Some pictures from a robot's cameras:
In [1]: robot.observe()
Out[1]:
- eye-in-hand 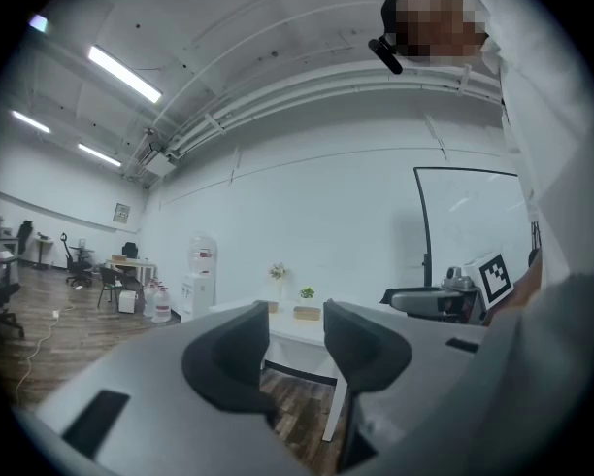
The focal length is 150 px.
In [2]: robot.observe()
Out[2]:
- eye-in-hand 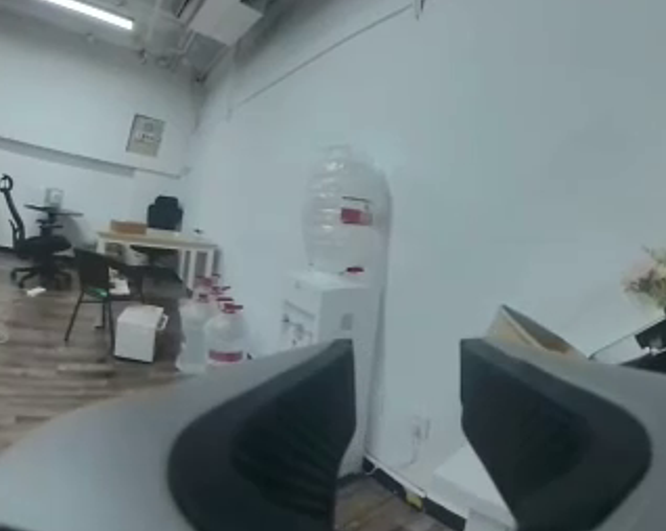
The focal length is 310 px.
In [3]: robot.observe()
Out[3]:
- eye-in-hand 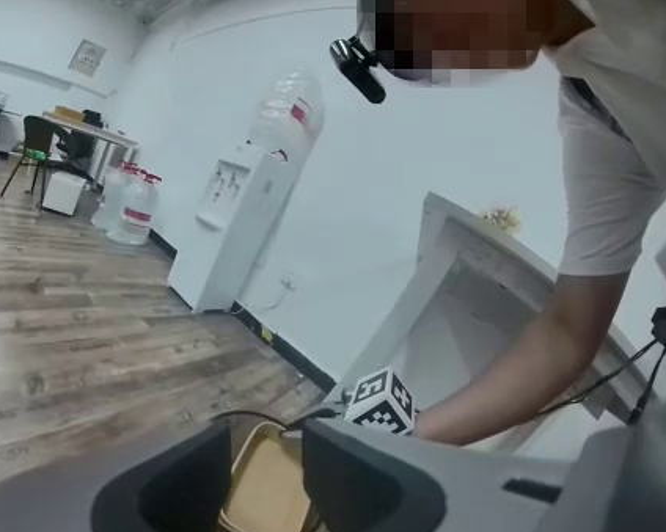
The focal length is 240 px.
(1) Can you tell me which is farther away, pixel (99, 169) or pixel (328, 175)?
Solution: Pixel (99, 169).
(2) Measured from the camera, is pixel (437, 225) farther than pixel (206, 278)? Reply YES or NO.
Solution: NO.
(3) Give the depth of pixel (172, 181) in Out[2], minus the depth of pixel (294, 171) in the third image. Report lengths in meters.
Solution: 3.46 m.
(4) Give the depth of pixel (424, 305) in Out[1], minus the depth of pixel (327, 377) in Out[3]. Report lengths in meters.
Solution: -0.87 m.
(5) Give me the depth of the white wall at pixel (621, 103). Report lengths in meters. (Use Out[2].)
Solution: 0.54 m.
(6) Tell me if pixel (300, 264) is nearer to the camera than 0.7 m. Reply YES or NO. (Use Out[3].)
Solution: NO.
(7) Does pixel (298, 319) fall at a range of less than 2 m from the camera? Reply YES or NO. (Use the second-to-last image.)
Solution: YES.
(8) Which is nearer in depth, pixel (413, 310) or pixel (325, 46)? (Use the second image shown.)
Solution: Pixel (413, 310).
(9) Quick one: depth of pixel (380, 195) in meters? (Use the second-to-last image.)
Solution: 1.24 m.
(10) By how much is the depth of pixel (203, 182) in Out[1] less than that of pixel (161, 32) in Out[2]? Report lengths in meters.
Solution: 1.13 m.
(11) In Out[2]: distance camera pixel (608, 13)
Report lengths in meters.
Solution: 0.51 m.
